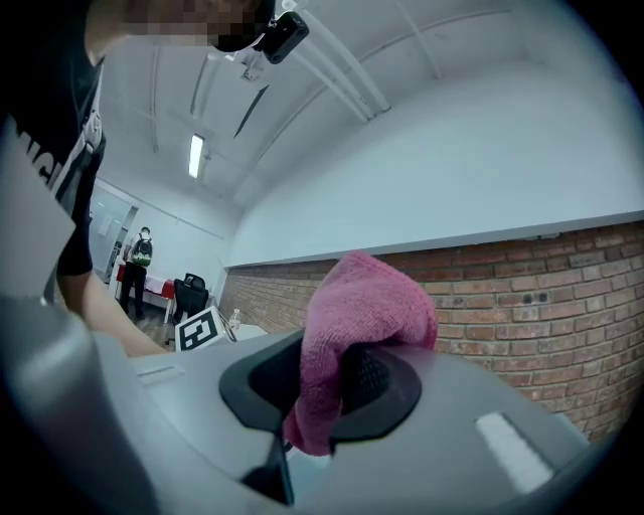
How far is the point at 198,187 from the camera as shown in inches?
126.04

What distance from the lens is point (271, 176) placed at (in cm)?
271.8

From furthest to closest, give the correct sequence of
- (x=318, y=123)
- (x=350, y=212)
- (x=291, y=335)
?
(x=318, y=123)
(x=350, y=212)
(x=291, y=335)

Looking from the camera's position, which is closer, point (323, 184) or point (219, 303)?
point (323, 184)

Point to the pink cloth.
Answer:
(355, 312)

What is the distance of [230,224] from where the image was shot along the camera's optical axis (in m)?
3.691

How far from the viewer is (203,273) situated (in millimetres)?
3074

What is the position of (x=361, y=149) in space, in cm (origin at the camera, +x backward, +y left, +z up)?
(-109.2, -30.5, 86.2)

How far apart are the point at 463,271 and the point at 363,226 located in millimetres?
515

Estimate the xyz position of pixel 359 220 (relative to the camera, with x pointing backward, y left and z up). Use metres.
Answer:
(-0.822, -0.194, 0.182)

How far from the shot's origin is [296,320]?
108.0 centimetres

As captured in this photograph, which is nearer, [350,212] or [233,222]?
[350,212]

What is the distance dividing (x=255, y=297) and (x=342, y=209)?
4.989ft

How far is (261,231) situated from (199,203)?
285.9 centimetres

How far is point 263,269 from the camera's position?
1.872m

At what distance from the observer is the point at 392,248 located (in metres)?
0.673

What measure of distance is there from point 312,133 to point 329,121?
0.312 metres

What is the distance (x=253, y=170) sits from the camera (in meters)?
2.620
